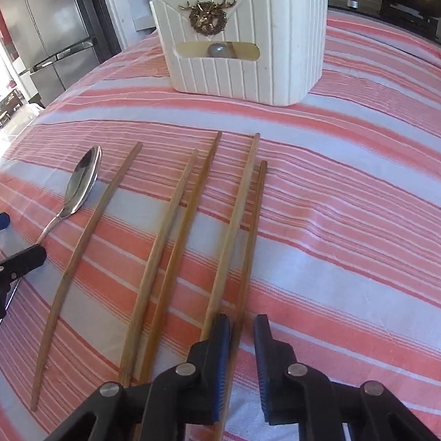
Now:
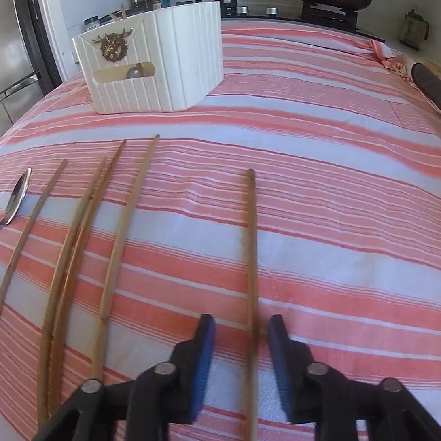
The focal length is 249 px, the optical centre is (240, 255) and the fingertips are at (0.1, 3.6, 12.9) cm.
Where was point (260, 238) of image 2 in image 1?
[385, 294]
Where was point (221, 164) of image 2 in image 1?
[342, 190]
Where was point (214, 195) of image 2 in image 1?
[337, 231]
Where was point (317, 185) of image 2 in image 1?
[433, 235]
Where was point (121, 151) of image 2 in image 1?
[216, 146]
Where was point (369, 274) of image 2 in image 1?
out of view
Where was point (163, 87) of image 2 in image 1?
[266, 75]
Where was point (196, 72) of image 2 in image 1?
[304, 65]
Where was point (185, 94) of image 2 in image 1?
[291, 88]
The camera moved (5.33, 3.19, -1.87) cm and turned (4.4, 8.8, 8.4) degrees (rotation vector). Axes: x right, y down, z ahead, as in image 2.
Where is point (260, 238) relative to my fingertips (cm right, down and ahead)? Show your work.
In image 1: (385, 294)
Lens distortion: too large to triangulate
Depth: about 15.2 cm
Right of the camera = (x - centre x) * depth / focal length = (260 - 240) * 15.2 / 249 = 1.2 cm
Down from the camera = (y - centre y) * depth / focal length = (238 - 255) * 15.2 / 249 = -1.0 cm
Offset = (right, down, depth) - fingertips = (1.2, -1.0, 15.2) - (0.1, 3.6, 12.9) = (1.1, -4.6, 2.3) cm
Is that point where the fingertips would close? no
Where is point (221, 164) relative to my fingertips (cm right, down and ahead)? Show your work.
In image 1: (342, 190)
Lens distortion: too large to triangulate
Depth: about 18.7 cm
Right of the camera: about -1.5 cm
Down from the camera: about -7.2 cm
Offset = (right, down, depth) - fingertips = (-1.5, -7.2, 18.7) - (0.1, 3.6, 12.9) = (-1.6, -10.8, 5.8) cm
Is that point where the fingertips would close? no
